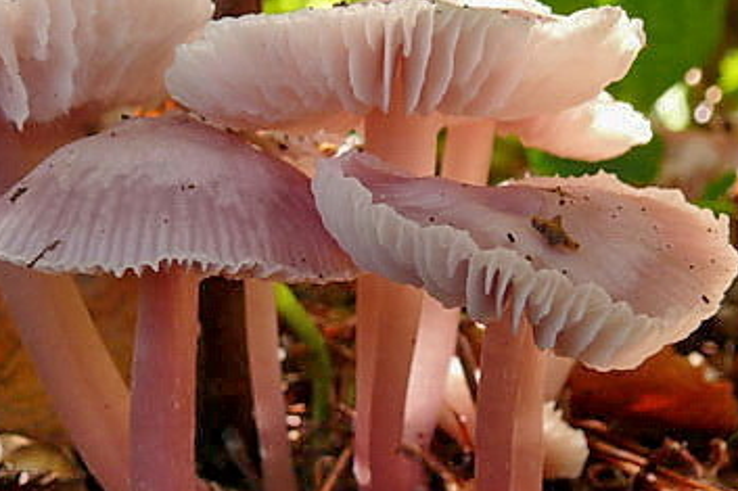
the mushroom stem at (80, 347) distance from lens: 6.2 in
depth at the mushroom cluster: 5.6 in
